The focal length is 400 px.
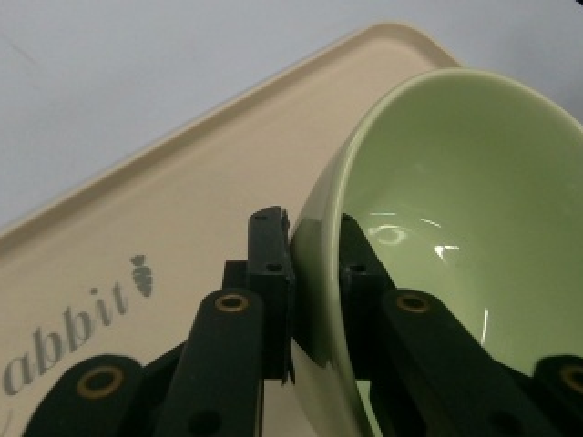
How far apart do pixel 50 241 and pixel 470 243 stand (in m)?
0.173

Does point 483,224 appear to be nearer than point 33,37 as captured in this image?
Yes

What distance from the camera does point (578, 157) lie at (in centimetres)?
10.8

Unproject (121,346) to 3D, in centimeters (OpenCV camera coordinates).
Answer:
(-7.1, 5.4, 15.9)

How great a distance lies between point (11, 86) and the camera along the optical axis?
0.195 metres

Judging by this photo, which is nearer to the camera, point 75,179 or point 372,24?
point 75,179

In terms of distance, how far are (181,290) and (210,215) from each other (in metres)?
0.040

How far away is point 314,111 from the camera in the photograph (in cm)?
24.3

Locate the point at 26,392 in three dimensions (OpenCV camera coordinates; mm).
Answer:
(-102, 67, 143)

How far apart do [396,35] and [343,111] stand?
0.085 metres

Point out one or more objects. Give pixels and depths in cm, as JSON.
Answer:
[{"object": "tray", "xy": [146, 219], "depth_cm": 18.4}, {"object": "green bowl", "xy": [474, 237], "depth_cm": 14.5}]

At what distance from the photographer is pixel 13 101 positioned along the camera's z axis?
7.54 inches

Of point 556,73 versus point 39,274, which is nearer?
point 39,274

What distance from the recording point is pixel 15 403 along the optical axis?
5.52 inches

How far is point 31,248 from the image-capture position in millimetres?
163

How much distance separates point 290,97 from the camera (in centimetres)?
24.2

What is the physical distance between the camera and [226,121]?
21.6 centimetres

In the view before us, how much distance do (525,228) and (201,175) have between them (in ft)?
0.469
